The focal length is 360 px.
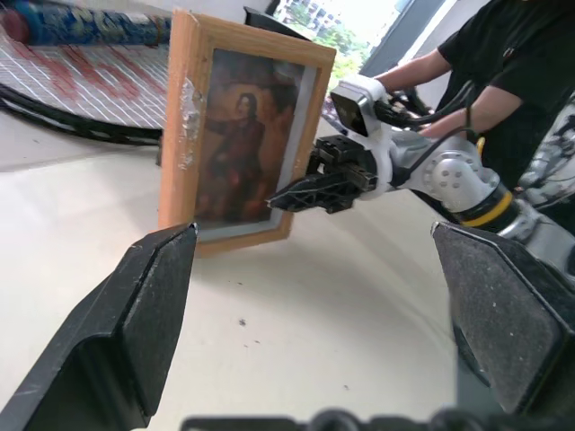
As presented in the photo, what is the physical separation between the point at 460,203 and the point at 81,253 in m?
0.33

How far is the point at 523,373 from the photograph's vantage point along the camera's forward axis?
2.61 inches

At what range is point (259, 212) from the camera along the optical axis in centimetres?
30.6

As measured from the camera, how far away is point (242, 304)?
0.28 meters

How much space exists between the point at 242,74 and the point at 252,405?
21.5cm

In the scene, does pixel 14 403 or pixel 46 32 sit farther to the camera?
pixel 46 32

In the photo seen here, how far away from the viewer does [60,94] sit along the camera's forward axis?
1.133 ft

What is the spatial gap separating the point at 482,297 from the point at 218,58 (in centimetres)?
20.1

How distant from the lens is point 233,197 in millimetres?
282

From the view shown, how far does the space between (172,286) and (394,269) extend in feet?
1.28

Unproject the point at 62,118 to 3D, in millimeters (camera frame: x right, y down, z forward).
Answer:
(-204, -90, 318)

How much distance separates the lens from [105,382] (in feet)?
0.20

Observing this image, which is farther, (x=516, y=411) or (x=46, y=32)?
(x=46, y=32)

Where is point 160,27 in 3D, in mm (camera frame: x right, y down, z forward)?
(-190, -284, 523)

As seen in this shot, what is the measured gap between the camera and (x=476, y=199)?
13.43 inches

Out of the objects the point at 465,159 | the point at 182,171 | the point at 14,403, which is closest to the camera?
the point at 14,403

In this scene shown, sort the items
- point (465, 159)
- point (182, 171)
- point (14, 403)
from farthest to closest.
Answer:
point (465, 159)
point (182, 171)
point (14, 403)

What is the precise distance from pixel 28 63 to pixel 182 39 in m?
0.27

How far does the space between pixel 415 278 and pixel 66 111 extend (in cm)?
42.2

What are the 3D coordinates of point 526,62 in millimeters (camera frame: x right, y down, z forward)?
(591, -384, 866)

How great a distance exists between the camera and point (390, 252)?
0.46m

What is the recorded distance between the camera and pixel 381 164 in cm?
31.7

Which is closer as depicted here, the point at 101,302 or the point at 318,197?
the point at 101,302
